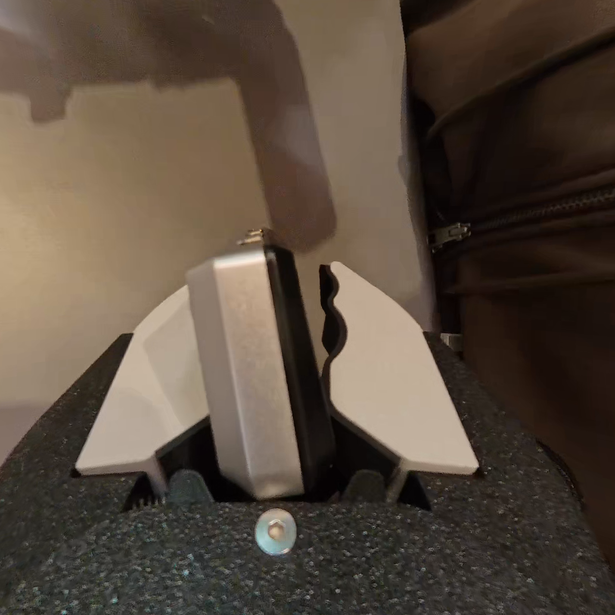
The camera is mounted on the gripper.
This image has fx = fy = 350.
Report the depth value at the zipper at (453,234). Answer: I'd estimate 23.0 cm.
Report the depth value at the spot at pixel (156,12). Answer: I'd estimate 13.6 cm.
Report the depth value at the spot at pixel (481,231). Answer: I'd estimate 21.4 cm.
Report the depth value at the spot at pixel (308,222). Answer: I'd estimate 18.1 cm.
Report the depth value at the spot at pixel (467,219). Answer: I'd estimate 22.1 cm.
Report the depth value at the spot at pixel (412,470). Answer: I'd estimate 6.5 cm.
